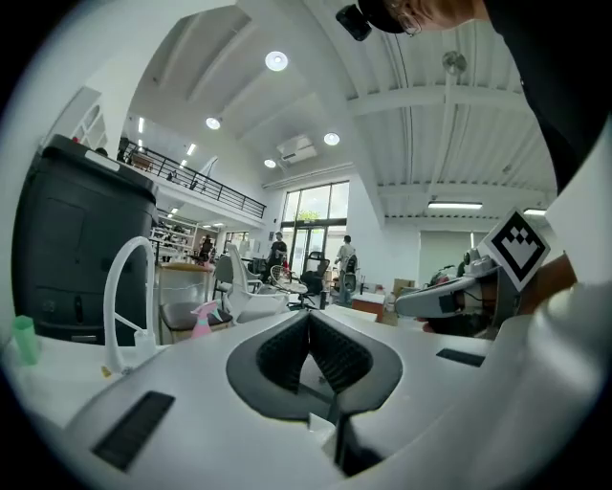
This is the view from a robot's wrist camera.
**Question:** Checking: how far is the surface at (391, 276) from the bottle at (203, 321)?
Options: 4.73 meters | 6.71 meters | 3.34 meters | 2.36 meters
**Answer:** 4.73 meters

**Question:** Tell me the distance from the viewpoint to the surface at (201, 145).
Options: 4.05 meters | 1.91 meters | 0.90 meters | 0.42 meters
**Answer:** 4.05 meters

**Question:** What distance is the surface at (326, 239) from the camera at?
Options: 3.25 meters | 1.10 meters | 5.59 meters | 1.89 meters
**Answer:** 5.59 meters

